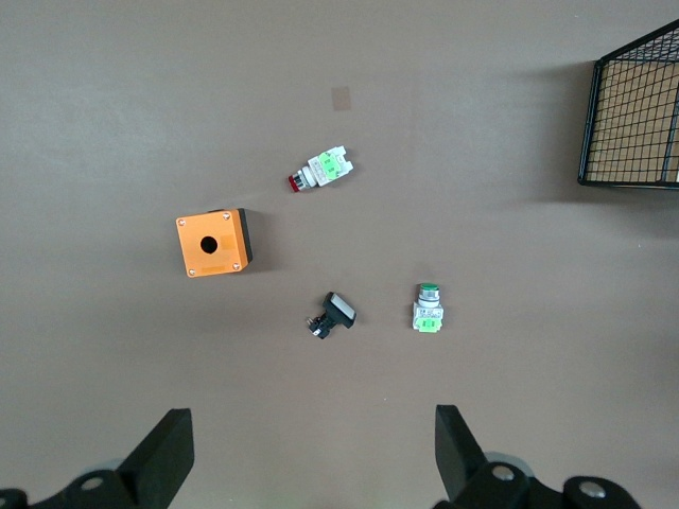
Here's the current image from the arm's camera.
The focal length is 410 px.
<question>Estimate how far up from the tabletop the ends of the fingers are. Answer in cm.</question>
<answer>42.0 cm</answer>
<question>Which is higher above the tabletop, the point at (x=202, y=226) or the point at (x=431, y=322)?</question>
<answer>the point at (x=202, y=226)</answer>
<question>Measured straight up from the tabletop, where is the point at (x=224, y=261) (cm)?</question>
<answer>6.1 cm</answer>
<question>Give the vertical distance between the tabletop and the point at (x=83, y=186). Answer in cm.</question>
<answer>0.0 cm</answer>
